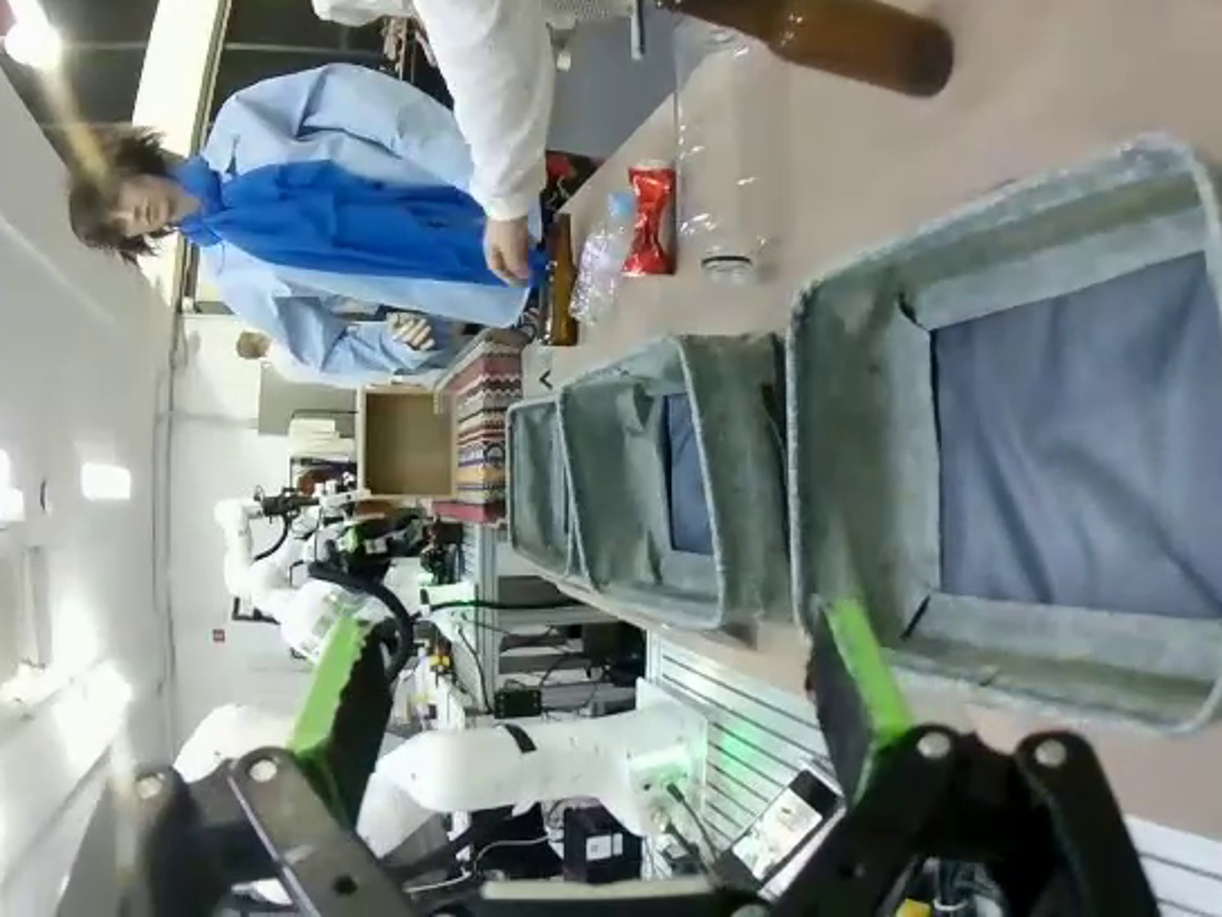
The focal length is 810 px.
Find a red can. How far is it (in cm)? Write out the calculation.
Pixel: (654, 180)
Edge pixels: (649, 162), (649, 273)
Size in pixels = 273 - 162 = 111 px
True size ≈ 11.8 cm
Distance = focal length * true size / size in pixels = 810 * 11.8 / 111 = 86.1 cm
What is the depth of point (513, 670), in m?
2.44
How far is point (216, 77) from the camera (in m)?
4.10
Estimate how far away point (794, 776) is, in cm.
82.0
